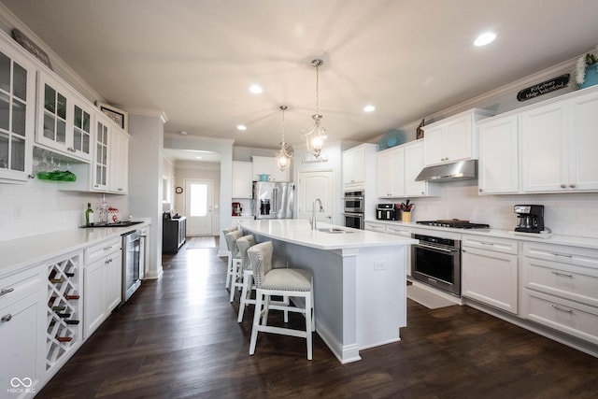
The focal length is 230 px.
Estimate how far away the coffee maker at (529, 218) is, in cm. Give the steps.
Edges: (513, 211), (544, 211)
Physical span ≈ 31.8 cm
Apparent span = 544 - 513 = 31 px
Distance = focal length · physical span / apparent span = 230 · 31.8 / 31 = 235.9 cm
